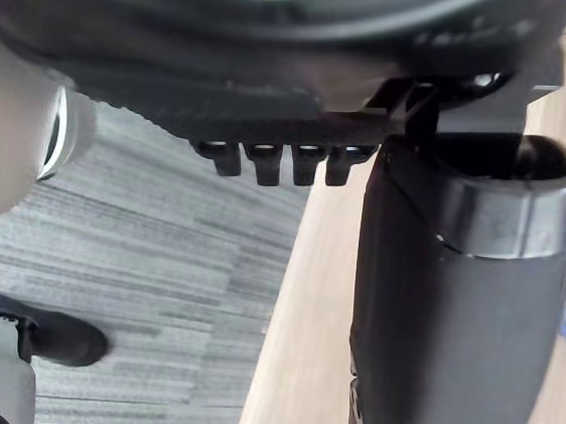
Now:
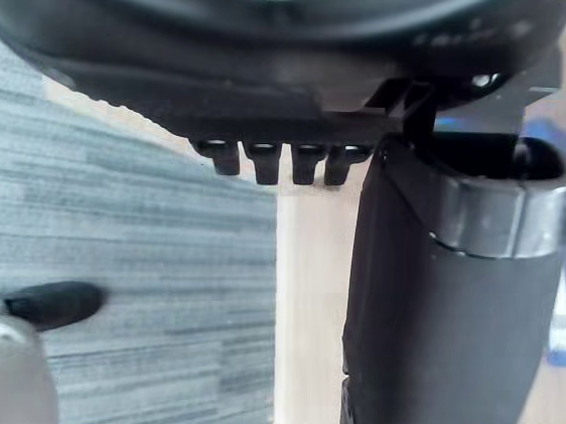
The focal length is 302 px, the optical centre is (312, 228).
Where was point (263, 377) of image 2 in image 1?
[267, 293]
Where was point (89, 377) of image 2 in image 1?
[118, 230]
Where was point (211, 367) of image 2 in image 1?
[225, 265]
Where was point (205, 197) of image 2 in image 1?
hidden
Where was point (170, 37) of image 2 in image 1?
on the gripper
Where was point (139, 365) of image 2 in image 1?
[164, 237]
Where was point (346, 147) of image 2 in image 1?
on the gripper
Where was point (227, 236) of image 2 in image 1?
hidden
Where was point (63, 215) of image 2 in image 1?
hidden
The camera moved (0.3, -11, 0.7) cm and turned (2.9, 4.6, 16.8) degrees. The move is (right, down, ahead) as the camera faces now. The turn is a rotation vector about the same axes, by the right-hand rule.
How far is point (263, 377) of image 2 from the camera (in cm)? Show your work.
Match in image 1: (267, 293)
Lens distortion: small
Corrected for the turn = (267, 293) rotated by (-2.9, -4.6, -16.8) degrees = (265, 324)
Disparity in y = 324 - 377 = -53 px
Pixels from centre = 324 - 228 = 96 px
Depth = (focal length * move down - pixels from centre * move ahead) / disparity = (302 * (-11) - 96 * 0.7) / (-53) = (-3322 - 67.2) / (-53) = -3389.2 / (-53) = 63.9 cm
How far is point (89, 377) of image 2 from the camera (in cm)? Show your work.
Match in image 1: (118, 230)
Lens distortion: small
Corrected for the turn = (118, 230) rotated by (-2.9, -4.6, -16.8) degrees = (93, 309)
Disparity in y = 309 - 377 = -68 px
Pixels from centre = 309 - 228 = 81 px
Depth = (focal length * move down - pixels from centre * move ahead) / disparity = (302 * (-11) - 81 * 0.7) / (-68) = (-3322 - 56.7) / (-68) = -3378.7 / (-68) = 49.7 cm
